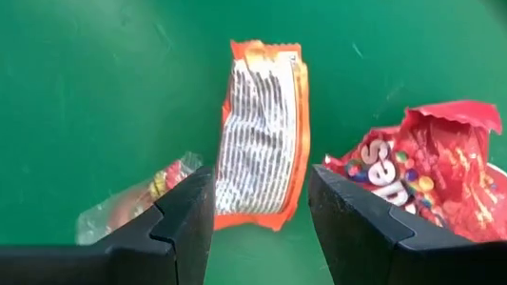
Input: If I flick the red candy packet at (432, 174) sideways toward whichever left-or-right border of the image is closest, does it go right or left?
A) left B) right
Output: B
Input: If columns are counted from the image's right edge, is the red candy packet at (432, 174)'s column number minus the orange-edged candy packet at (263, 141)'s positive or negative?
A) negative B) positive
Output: A
